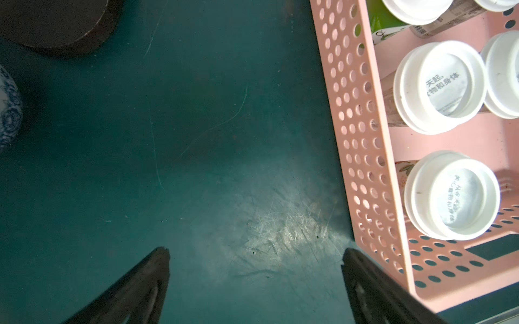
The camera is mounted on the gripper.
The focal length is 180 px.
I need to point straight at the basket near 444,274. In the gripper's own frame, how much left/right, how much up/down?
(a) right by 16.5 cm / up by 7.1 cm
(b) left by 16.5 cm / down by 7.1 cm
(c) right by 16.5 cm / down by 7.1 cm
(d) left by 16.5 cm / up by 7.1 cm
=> (c) right by 16.5 cm / down by 7.1 cm
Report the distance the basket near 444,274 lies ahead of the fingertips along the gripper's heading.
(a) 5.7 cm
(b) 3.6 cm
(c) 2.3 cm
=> (b) 3.6 cm
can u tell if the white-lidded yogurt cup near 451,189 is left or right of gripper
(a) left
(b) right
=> (b) right
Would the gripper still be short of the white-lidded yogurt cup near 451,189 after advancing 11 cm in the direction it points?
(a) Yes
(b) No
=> (b) No
